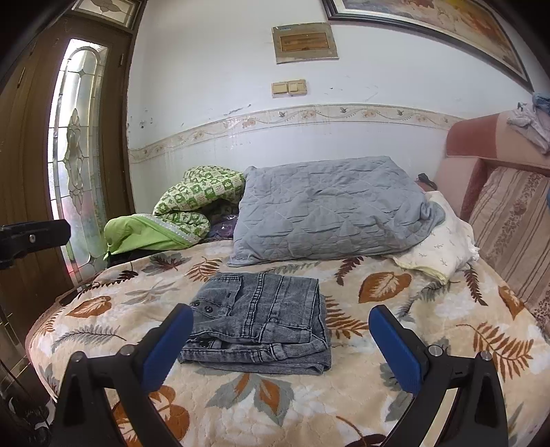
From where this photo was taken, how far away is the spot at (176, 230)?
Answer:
68.1 cm
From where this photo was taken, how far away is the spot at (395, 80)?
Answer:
72.1 cm
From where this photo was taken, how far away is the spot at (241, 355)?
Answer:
24.8 cm
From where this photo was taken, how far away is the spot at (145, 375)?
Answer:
5.5 cm
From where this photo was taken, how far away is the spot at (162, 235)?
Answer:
65.9 cm
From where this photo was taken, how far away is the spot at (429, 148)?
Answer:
80.4 cm
